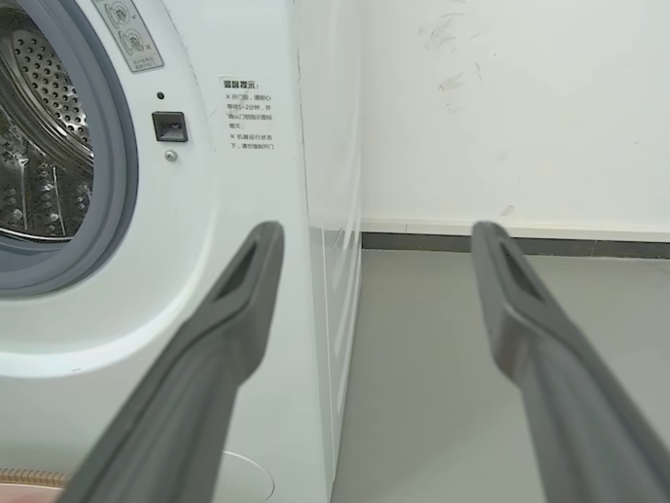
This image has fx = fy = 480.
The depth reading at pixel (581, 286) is 94.4 centimeters.
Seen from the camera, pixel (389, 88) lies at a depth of 90.3 centimeters.
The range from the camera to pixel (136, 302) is 45.5 centimeters.
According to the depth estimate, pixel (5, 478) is 51.0 centimeters from the camera.
